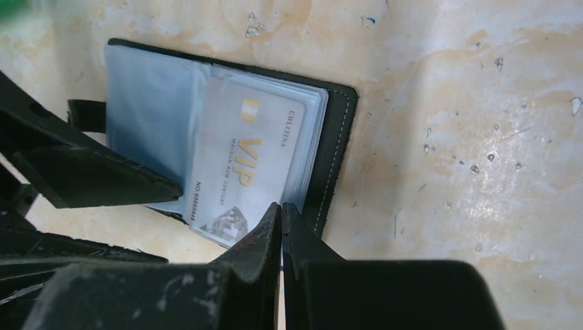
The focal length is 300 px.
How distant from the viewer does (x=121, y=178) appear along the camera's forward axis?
16.6cm

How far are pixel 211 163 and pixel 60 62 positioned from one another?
0.150 m

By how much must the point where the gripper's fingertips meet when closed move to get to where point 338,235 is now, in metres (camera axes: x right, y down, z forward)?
(0.028, 0.015, 0.006)

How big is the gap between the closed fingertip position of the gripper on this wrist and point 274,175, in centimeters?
1.7

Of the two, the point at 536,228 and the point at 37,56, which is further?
the point at 37,56

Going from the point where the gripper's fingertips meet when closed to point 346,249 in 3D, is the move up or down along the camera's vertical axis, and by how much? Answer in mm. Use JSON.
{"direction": "down", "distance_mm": 23}

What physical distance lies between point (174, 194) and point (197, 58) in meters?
0.080

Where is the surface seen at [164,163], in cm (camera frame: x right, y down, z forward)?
(-7.7, -0.2, 18.0)

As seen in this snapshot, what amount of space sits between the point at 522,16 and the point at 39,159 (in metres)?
0.225

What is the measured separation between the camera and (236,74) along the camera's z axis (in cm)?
14.9

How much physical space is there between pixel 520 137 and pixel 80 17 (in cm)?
25.8

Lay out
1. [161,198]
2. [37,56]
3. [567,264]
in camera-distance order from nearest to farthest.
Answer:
1. [567,264]
2. [161,198]
3. [37,56]

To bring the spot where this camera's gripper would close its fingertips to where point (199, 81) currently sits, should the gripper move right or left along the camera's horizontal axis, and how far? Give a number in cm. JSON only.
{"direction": "left", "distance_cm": 4.5}

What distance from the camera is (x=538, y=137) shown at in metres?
0.114

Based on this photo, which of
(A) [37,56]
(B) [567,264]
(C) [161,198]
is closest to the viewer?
(B) [567,264]

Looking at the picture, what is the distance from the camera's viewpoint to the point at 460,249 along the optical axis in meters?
0.134

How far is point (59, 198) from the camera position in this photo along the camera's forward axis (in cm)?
17.2

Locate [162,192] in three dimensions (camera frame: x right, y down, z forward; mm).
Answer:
(-77, 15, 176)

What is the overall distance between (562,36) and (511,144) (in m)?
0.041

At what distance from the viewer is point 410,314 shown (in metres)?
0.030

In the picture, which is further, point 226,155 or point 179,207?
point 179,207

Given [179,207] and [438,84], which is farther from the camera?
[179,207]

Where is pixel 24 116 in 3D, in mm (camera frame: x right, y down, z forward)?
(-125, -24, 138)

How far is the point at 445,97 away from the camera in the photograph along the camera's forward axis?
12.3cm

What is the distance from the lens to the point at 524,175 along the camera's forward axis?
0.118 meters

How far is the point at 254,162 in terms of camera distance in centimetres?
15.2

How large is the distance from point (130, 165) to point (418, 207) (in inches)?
5.95
